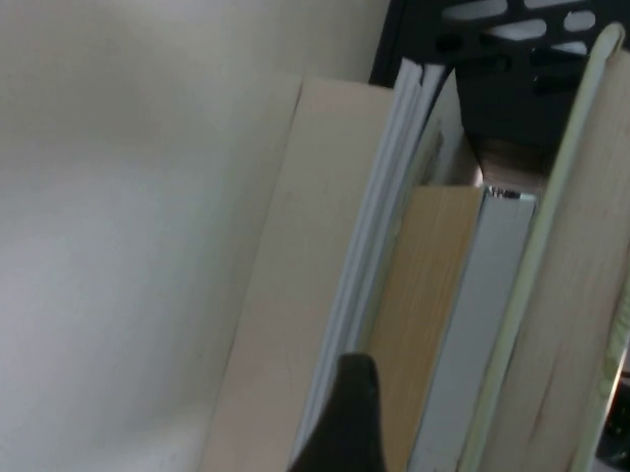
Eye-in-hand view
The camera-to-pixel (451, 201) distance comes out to 172 millimetres.
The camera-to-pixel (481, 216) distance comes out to 165 millimetres.
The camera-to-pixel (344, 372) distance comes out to 101 millimetres.
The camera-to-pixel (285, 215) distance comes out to 203 millimetres.
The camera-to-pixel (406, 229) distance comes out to 182 millimetres.
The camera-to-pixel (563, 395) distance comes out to 134 millimetres.
